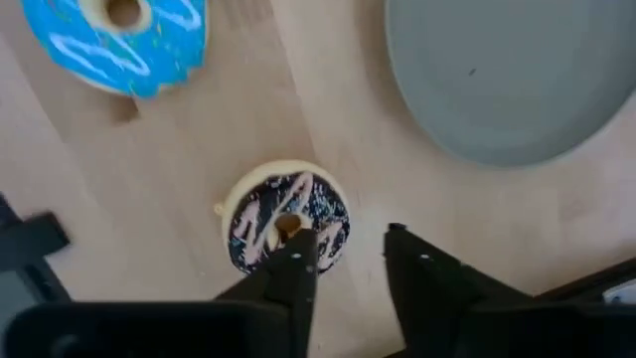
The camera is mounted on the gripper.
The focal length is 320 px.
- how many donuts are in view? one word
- Two
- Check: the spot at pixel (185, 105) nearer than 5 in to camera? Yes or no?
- No
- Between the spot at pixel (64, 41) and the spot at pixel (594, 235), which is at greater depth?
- The spot at pixel (594, 235)
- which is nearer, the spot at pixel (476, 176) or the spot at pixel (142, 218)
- The spot at pixel (142, 218)
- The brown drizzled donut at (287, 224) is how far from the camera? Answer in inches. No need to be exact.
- 9 in
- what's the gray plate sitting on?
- A light wood-look surface
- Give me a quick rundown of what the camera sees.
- A light wood-look surface holds a blue-frosted donut at the top left, a dark-frosted donut with pink drizzle near the center, and a plain gray plate at the top right. Black gripper fingers reach in from the bottom edge. Some dark objects are partly visible at the left and bottom right edges.
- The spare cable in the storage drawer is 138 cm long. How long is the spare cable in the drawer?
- The spare cable is 138 cm long.
